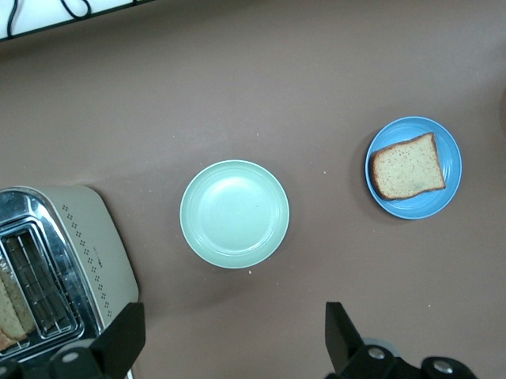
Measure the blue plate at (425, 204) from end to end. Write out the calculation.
Physical size: about 19.8 cm
Edges: (378, 202), (448, 132)
Apparent size = sqrt((448 - 378)^2 + (202 - 132)^2) = 99 px
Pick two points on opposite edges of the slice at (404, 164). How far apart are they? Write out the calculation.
Physical size: about 10.7 cm
Edges: (398, 142), (413, 196)
Apparent size = sqrt((413 - 398)^2 + (196 - 142)^2) = 56 px
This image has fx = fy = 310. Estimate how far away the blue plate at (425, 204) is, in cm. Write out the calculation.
Distance = focal length * physical size / apparent size = 310 * 19.8 / 99 = 62.0 cm
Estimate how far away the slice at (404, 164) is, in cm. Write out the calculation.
Distance = focal length * physical size / apparent size = 310 * 10.7 / 56 = 59.2 cm
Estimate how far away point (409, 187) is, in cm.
58.6
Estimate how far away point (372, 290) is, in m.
0.613
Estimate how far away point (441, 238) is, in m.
0.623
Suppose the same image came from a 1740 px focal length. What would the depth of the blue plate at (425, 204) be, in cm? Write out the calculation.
Distance = focal length * physical size / apparent size = 1740 * 19.8 / 99 = 348.0 cm
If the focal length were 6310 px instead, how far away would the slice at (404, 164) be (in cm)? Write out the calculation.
Distance = focal length * physical size / apparent size = 6310 * 10.7 / 56 = 1205.7 cm
